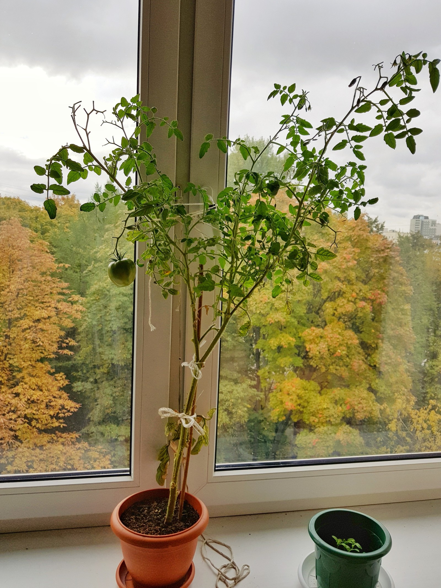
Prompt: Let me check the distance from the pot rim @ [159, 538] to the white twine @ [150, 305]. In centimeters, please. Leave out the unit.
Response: 42.9

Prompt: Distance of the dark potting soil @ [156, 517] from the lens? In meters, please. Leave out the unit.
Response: 1.030

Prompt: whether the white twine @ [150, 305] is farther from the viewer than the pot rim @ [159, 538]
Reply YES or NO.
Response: YES

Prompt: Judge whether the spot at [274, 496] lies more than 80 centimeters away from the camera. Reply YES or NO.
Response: YES

